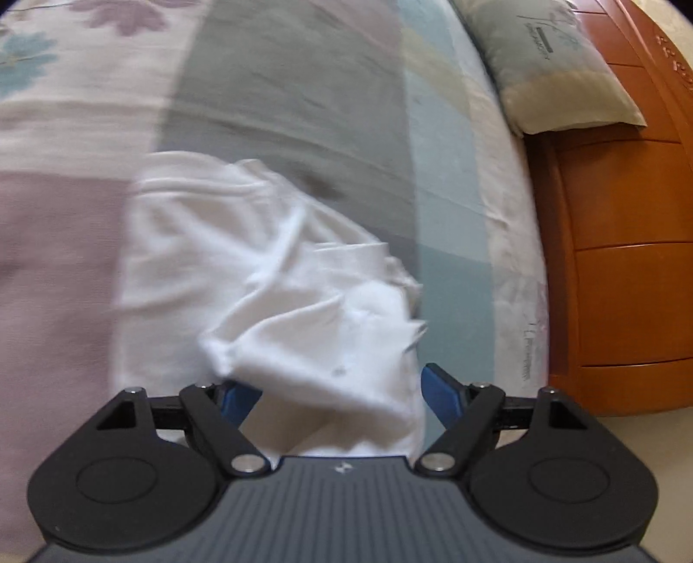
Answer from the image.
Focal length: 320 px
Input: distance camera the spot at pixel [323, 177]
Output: Looks like 23.1 centimeters.
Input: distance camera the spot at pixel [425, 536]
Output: Looks like 4.0 centimeters.
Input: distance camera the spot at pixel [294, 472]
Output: Looks like 5.6 centimeters.
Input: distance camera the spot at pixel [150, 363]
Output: Looks like 13.3 centimeters.
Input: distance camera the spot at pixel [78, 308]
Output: Looks like 12.1 centimeters.
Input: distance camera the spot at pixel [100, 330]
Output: Looks like 12.8 centimeters.
